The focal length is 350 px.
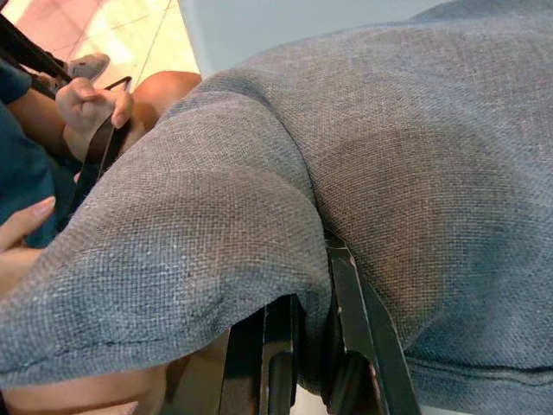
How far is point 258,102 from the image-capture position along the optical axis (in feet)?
0.391

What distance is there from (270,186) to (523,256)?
0.196 ft

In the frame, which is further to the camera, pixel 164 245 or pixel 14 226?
pixel 14 226

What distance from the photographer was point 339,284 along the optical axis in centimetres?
7.3

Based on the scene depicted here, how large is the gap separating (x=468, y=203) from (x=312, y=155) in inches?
1.76

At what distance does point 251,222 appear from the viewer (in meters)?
0.065

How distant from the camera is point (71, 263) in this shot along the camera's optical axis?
5.9 cm

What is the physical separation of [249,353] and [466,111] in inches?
3.45

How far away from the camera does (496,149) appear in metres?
0.091

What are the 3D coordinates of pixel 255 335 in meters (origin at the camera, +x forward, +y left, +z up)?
(0.066, 0.005, -0.024)

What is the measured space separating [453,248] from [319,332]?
3.5cm

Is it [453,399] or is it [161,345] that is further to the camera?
[453,399]

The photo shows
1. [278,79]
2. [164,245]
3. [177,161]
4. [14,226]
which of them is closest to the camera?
[164,245]

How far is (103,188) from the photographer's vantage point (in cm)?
7.6

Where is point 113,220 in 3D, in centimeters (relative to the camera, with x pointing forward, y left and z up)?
(6.3, 3.0, -0.2)

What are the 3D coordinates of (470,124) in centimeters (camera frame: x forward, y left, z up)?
(9.7, -5.2, 2.3)

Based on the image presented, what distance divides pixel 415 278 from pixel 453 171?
0.090ft

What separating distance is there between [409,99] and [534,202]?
0.043m

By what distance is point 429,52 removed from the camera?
11.9cm

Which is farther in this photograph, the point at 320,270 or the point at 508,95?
the point at 508,95

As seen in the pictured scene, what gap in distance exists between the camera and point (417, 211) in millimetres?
83

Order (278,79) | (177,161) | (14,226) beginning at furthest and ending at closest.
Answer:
(14,226), (278,79), (177,161)

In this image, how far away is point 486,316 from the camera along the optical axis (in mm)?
84
